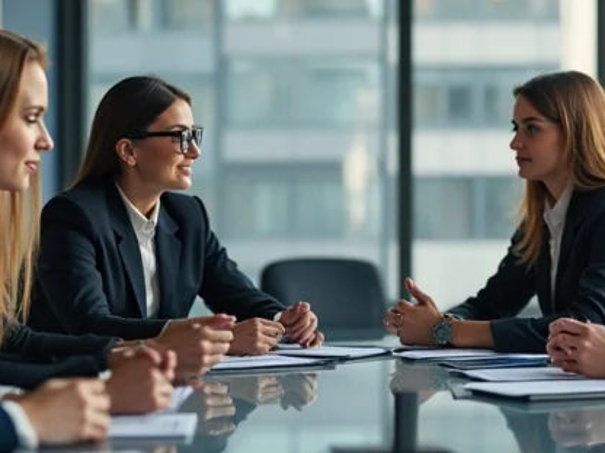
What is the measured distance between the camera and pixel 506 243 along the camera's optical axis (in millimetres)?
7402

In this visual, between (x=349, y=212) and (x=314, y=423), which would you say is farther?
(x=349, y=212)

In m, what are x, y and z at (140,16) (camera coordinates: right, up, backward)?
(-0.79, 1.02, -7.47)

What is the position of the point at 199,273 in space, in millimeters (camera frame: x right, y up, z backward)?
(-284, -131, -4243)

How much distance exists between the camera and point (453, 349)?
3733 mm

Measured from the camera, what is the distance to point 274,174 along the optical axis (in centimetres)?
742

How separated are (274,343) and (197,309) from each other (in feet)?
14.0

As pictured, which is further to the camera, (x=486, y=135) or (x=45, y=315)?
(x=486, y=135)

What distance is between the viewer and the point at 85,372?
255cm

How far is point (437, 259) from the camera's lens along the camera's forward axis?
287 inches

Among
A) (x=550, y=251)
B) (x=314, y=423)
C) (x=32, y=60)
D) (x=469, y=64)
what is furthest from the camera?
(x=469, y=64)

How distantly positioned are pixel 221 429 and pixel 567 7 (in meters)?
5.39

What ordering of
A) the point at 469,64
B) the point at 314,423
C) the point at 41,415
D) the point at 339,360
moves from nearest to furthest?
the point at 41,415
the point at 314,423
the point at 339,360
the point at 469,64

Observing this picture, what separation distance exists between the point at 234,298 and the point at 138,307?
400 mm

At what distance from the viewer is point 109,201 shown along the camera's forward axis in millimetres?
3964

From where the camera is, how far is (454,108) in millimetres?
7300

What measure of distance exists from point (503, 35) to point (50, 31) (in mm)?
2169

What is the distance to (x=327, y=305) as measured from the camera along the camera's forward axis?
5.54 meters

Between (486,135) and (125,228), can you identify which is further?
(486,135)

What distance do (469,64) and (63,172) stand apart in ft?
6.63

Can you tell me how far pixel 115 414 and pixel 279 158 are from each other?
5.32m

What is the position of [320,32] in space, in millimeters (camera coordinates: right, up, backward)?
(88, 935, -7351)

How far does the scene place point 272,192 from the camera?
7.42 meters
